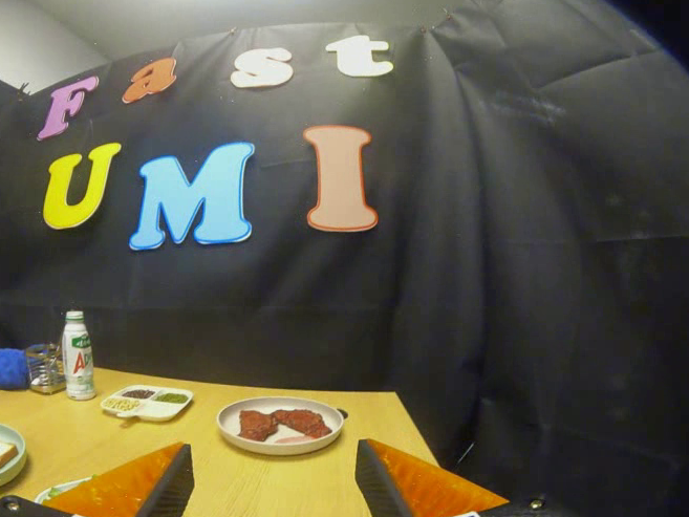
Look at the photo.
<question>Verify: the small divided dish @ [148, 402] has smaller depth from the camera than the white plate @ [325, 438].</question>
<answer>no</answer>
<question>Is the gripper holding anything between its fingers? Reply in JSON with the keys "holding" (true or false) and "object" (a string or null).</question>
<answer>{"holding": false, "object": null}</answer>
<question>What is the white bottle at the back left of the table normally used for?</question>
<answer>Holding a drink</answer>
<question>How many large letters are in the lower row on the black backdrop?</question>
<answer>There are three letters in the lower row.</answer>
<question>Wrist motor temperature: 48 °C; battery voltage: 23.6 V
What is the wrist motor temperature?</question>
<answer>48 °C</answer>
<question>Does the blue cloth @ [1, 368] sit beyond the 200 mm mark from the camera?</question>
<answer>yes</answer>
